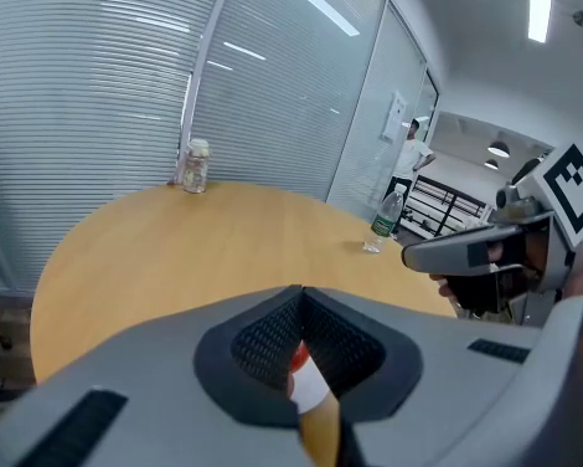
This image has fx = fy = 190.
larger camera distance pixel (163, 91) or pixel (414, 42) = pixel (414, 42)
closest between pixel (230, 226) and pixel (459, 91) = pixel (230, 226)
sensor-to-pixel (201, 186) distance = 61.1 centimetres
